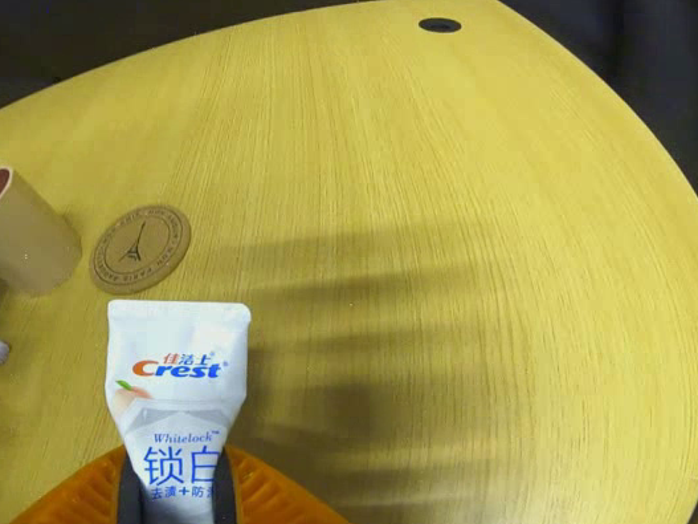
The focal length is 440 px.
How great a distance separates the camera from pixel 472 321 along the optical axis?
0.23 m

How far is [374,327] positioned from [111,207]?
259 mm

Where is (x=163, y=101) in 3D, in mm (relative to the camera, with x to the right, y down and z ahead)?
(-202, -220, 435)

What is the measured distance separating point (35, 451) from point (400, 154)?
348 mm

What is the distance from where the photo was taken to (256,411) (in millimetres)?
206

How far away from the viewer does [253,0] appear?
1.648 ft

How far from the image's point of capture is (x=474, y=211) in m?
0.27

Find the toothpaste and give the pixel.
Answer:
(176, 417)

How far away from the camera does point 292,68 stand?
0.43 meters

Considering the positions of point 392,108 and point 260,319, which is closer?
point 260,319

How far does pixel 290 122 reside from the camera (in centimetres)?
36.3

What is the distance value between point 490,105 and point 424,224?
15.3cm

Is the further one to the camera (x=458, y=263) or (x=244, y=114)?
(x=244, y=114)

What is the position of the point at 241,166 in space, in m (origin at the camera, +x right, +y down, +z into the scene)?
(-0.085, -0.090, 0.335)

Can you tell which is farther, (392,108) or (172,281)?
(392,108)

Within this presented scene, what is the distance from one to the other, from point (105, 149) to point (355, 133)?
0.28 meters

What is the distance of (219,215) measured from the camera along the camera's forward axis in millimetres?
303

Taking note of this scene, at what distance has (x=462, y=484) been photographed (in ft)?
0.58
